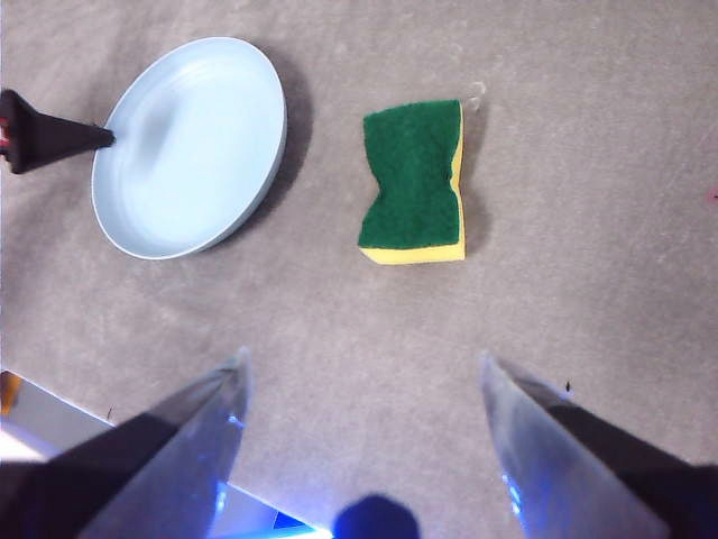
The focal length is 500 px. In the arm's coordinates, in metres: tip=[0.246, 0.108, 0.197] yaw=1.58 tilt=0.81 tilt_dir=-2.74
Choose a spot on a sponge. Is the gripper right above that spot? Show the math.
Sponge: at (412, 225)
Going straight down, the gripper lands at: (483, 418)
Gap right in the image ≈ -0.030 m
Gap up in the image ≈ 0.112 m
Image right, in the arm's axes = (cos(yaw), sin(yaw)) = (cos(1.58), sin(1.58)) = (-0.009, 1.000)
Image up, in the arm's axes = (-sin(yaw), cos(yaw)) = (-1.000, -0.009)
Move = gap right * image right + gap up * image up = -0.030 * (-0.009, 1.000) + 0.112 * (-1.000, -0.009) = (-0.112, -0.031) m
New position = tip + move = (0.246, 0.108) + (-0.112, -0.031) = (0.134, 0.077) m
Length of the move = sqrt((-0.112)^2 + (-0.031)^2) = 0.116 m
Lined up (within 0.02 m)? 0.116 >= 0.02, so no
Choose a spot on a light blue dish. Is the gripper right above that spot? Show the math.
Light blue dish: at (198, 126)
Going straight down, the gripper lands at: (483, 418)
Gap right in the image ≈ -0.229 m
Gap up in the image ≈ 0.247 m
Image right, in the arm's axes = (cos(yaw), sin(yaw)) = (cos(1.58), sin(1.58)) = (-0.009, 1.000)
Image up, in the arm's axes = (-sin(yaw), cos(yaw)) = (-1.000, -0.009)
Move = gap right * image right + gap up * image up = -0.229 * (-0.009, 1.000) + 0.247 * (-1.000, -0.009) = (-0.245, -0.231) m
New position = tip + move = (0.246, 0.108) + (-0.245, -0.231) = (0.001, -0.123) m
Length of the move = sqrt((-0.245)^2 + (-0.231)^2) = 0.337 m
Lined up (within 0.02 m)? 0.337 >= 0.02, so no
